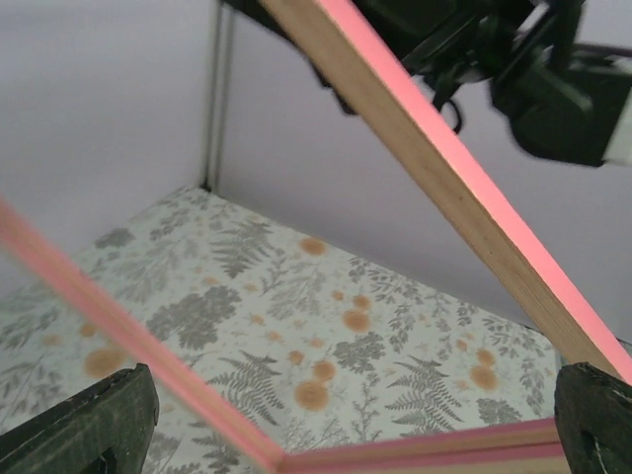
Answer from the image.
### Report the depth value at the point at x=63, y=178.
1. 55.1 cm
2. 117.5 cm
1

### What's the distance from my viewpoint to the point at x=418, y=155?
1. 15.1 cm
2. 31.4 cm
1

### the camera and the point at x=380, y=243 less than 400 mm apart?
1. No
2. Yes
1

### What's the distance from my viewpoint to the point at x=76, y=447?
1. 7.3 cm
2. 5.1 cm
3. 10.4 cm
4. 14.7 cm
1

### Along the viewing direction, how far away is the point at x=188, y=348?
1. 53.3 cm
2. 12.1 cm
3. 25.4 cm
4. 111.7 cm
1

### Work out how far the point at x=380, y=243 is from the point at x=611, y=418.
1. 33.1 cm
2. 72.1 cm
2

